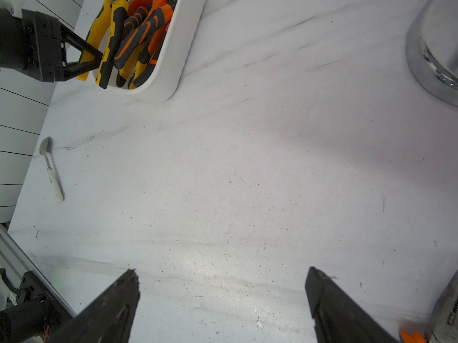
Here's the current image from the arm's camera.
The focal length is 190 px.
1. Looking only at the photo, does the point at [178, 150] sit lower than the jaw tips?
no
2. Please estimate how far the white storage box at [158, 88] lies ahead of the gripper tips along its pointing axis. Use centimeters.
26.3 cm
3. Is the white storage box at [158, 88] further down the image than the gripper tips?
no
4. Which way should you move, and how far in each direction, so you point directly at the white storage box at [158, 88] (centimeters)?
left: 10.6 cm, up: 6.2 cm
